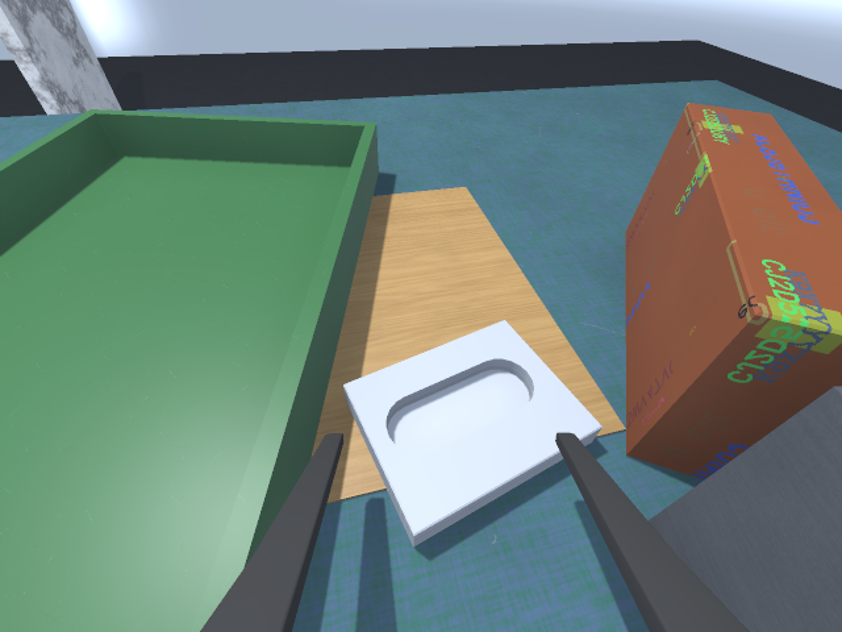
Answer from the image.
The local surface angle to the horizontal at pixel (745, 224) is 0°.
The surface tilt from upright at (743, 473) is 0°.
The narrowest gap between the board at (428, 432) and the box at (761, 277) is 0.014 metres.
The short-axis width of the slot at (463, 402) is 0.026 metres.
